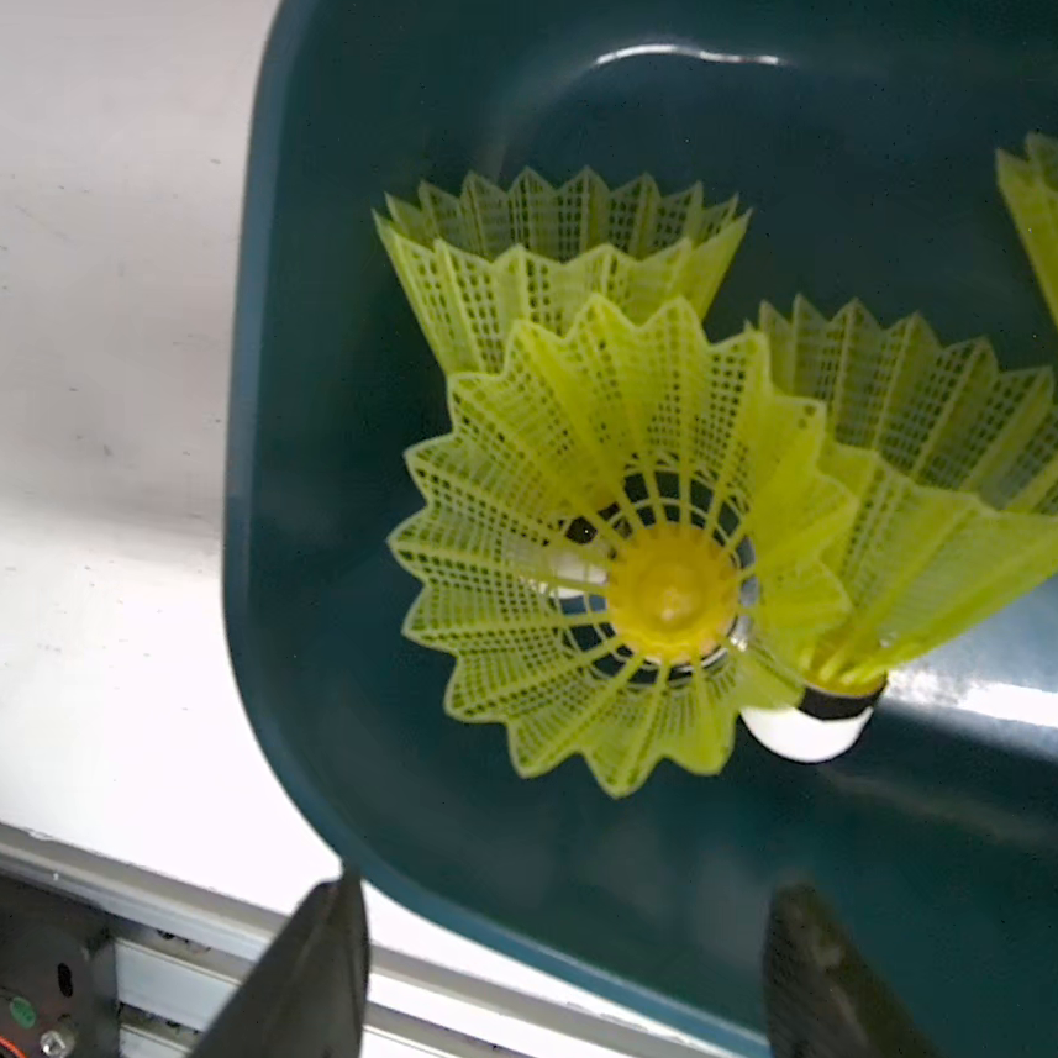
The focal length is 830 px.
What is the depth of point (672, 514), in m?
0.148
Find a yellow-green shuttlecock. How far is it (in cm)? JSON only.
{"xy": [616, 545], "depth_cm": 14.7}
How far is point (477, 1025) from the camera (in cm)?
22.1
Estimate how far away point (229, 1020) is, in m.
0.075
